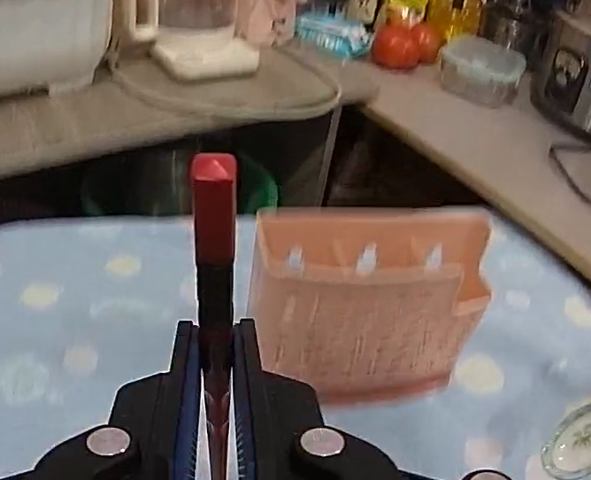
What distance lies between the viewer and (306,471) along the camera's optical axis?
7.6 cm

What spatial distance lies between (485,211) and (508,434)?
1.169ft

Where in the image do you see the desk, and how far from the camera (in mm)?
(3, 328), 427 mm

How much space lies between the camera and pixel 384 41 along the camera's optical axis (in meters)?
0.933

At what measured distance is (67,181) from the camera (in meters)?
0.852

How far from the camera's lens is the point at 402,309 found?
0.377 m

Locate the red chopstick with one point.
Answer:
[214,203]

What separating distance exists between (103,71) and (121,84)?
0.053 metres

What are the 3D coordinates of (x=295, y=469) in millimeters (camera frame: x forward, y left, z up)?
(77, -1, -34)

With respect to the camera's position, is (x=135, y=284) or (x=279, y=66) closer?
(x=135, y=284)

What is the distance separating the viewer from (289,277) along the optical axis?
1.121ft

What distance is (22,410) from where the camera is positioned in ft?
1.211

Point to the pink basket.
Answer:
(369,318)

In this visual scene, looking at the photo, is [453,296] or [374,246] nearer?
[453,296]

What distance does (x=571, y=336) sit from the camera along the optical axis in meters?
0.534

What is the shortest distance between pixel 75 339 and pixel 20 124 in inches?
11.97

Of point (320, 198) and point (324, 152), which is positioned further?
point (320, 198)

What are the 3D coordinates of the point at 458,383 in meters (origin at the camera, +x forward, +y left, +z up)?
(0.470, -0.150, -0.131)

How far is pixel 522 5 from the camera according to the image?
41.55 inches

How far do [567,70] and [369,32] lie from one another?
45.1cm
